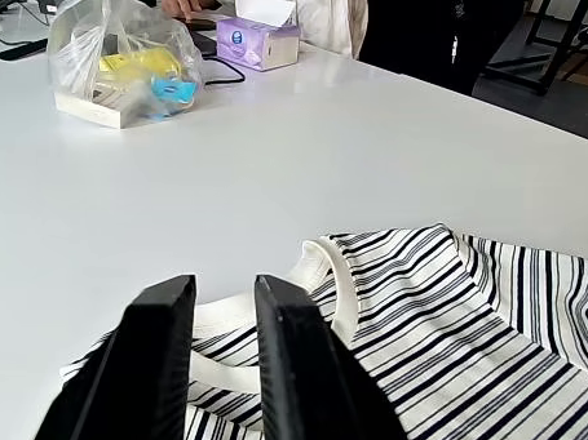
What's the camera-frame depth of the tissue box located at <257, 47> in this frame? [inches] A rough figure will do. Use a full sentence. The distance from the camera to the tissue box located at <257, 47> is 26 in.
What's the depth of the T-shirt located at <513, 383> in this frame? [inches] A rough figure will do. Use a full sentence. The camera sees the T-shirt located at <513, 383> at a depth of 9 in.
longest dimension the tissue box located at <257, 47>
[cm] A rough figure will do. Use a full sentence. The length of the tissue box located at <257, 47> is about 15 cm.
